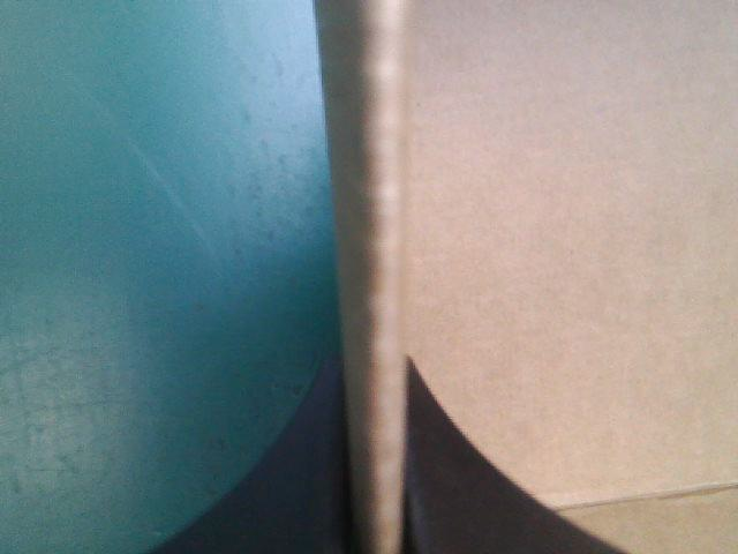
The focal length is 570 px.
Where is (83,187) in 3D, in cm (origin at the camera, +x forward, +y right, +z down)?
(24.1, -11.8, -2.6)

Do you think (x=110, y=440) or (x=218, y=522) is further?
(x=110, y=440)

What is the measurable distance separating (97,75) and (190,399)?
14.3 cm

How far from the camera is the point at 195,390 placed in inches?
9.58

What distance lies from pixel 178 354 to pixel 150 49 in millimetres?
131

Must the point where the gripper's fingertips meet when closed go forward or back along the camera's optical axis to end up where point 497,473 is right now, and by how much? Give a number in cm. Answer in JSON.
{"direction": "back", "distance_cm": 4.5}

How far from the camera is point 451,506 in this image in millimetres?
67

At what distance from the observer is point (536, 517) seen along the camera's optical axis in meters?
0.064

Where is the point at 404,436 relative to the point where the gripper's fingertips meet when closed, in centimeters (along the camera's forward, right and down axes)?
(-3.6, 0.4, -0.4)

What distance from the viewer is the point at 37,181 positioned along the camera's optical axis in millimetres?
240

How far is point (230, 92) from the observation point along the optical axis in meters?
0.249

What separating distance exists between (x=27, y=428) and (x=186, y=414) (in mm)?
63

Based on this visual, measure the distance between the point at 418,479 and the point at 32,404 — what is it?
0.220 meters

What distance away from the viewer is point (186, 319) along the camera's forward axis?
244 millimetres

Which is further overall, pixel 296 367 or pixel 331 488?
pixel 296 367

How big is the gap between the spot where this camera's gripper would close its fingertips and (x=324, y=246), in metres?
0.135

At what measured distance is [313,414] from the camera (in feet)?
0.299

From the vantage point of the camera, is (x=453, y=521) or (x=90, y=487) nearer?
(x=453, y=521)

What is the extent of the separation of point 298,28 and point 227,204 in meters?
0.084

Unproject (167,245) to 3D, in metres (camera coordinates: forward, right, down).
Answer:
(0.244, -0.084, -0.001)

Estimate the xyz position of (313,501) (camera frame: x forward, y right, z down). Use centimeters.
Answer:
(6.9, -0.6, 3.0)

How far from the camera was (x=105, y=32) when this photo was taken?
24.5 cm

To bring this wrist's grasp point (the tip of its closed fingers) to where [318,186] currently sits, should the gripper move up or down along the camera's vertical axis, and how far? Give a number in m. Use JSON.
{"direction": "up", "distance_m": 0.059}

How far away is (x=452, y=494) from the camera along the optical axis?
70 mm
